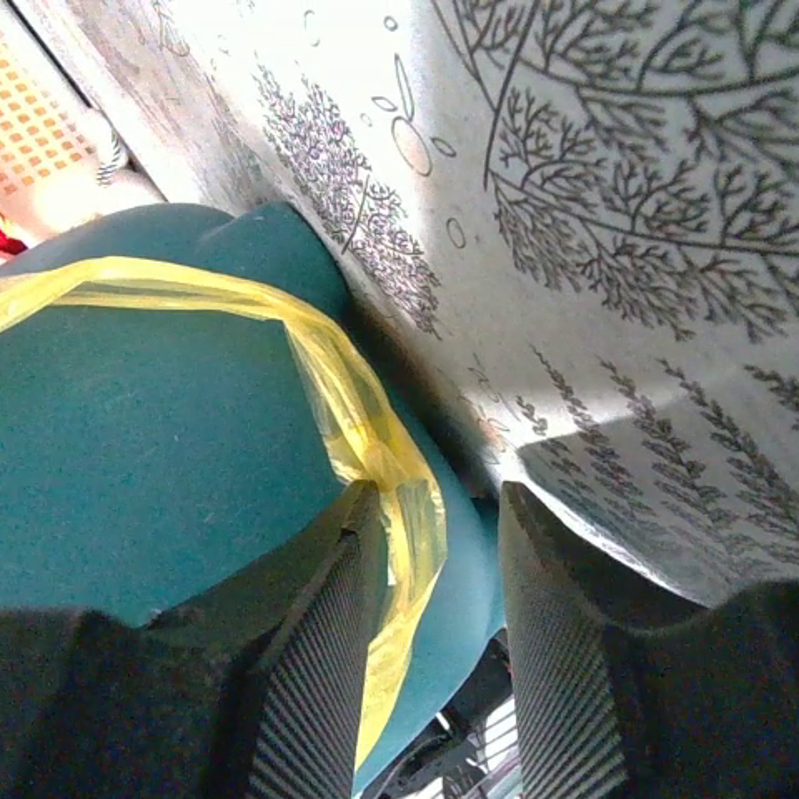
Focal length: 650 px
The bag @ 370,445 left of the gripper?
Yes.
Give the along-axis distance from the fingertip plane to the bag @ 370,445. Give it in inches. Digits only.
0.4
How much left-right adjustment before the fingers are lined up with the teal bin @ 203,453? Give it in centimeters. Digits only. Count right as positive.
-5.0
